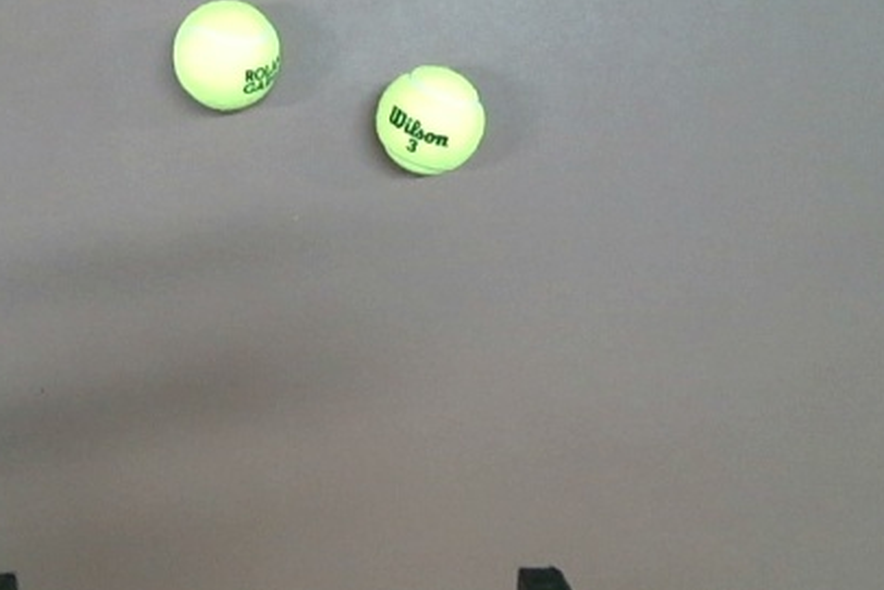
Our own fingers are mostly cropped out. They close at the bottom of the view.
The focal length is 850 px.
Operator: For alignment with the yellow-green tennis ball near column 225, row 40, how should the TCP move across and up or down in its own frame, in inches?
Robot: 1.8 in to the left, then 6.4 in up
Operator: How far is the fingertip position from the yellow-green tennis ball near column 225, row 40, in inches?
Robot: 15.7 in
